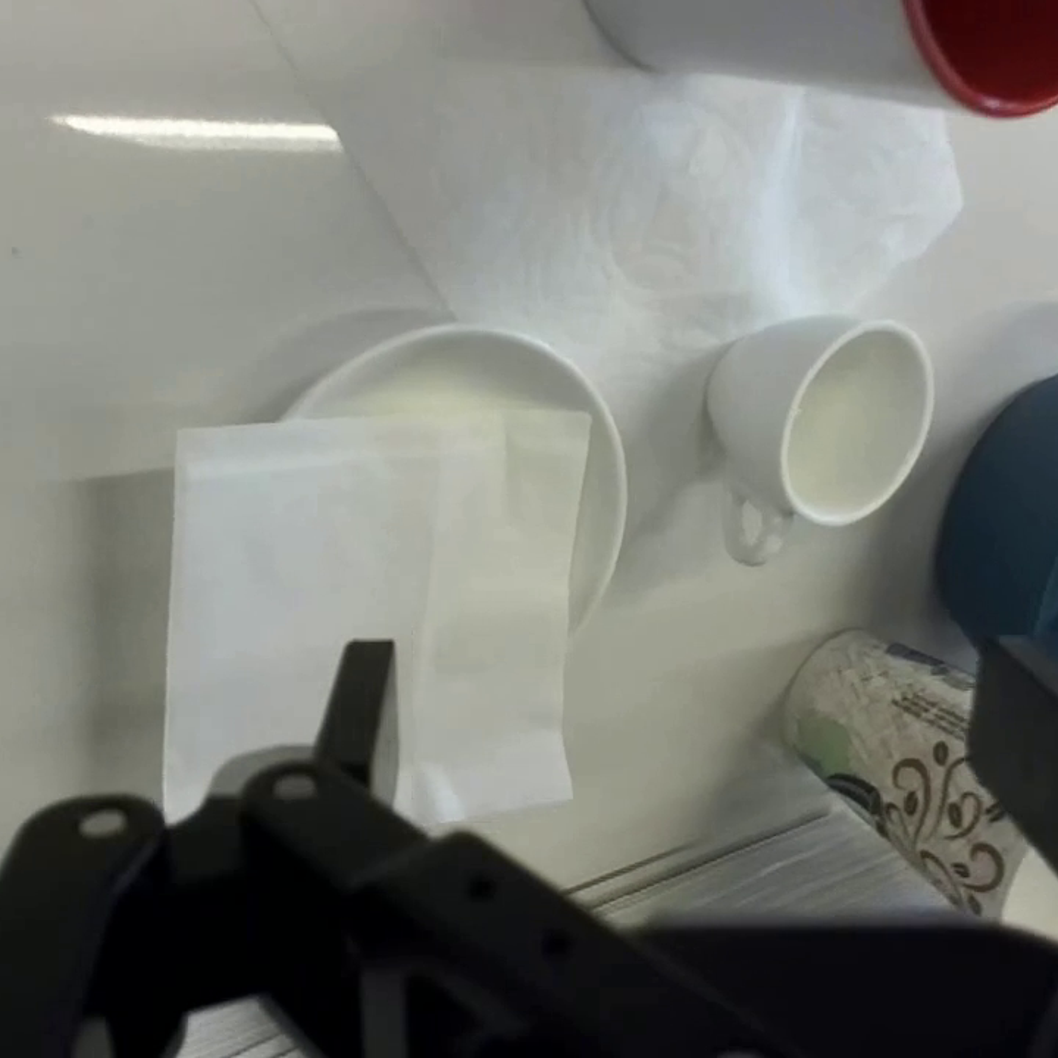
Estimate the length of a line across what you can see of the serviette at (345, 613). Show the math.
Physical size ~ 11.7 cm
Edge pixels: (168, 608), (570, 620)
Apparent size = sqrt((570 - 168)**2 + (620 - 608)**2) = 402 px
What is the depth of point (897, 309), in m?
0.38
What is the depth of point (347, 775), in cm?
11.9
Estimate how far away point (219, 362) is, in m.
0.26
